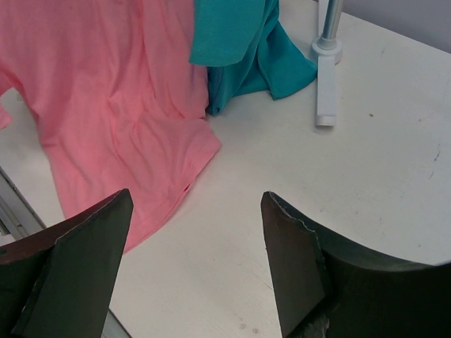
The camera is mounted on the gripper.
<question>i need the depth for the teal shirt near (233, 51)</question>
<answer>Approximately 31.9 centimetres.</answer>
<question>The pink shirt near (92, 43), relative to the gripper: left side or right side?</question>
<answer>Left.</answer>
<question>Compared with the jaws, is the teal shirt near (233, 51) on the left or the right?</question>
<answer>Right.</answer>
